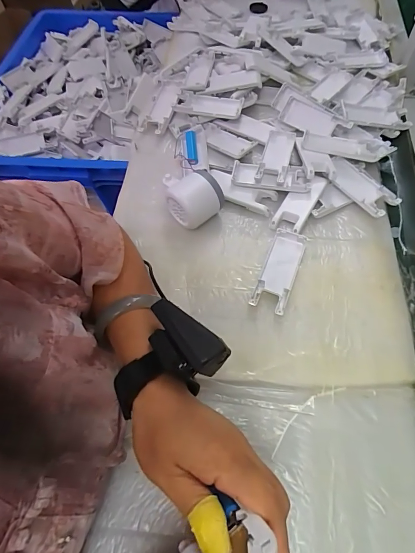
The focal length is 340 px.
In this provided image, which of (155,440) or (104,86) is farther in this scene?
(104,86)

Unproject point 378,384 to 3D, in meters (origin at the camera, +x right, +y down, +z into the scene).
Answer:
(0.170, 0.105, 0.337)

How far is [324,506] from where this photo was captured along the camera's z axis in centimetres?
30.6

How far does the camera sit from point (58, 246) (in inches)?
10.64

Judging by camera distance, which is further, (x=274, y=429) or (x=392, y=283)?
(x=392, y=283)

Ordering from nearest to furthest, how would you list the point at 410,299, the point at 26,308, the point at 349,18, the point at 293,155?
the point at 26,308 < the point at 410,299 < the point at 293,155 < the point at 349,18

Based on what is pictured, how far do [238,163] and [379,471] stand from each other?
0.375 m

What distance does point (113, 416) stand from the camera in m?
0.313

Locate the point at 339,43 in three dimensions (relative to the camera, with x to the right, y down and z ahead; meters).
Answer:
(0.238, -0.418, 0.565)

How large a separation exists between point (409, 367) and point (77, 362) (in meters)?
0.313

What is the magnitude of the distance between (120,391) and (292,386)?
6.54 inches

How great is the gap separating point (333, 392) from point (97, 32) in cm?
88.1

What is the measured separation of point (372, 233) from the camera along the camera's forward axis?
40.6cm

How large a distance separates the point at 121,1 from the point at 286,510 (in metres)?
1.180

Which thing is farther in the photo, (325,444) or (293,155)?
(293,155)

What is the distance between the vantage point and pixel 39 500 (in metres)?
0.237

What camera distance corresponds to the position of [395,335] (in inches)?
13.94

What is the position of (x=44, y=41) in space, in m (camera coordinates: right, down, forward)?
(-0.370, -0.539, 0.756)

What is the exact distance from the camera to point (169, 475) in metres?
0.227

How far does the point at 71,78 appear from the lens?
71.7 centimetres

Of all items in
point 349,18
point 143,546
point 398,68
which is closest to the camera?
point 143,546

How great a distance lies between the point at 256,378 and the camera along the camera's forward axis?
349 millimetres

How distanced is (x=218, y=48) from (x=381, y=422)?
1.991ft
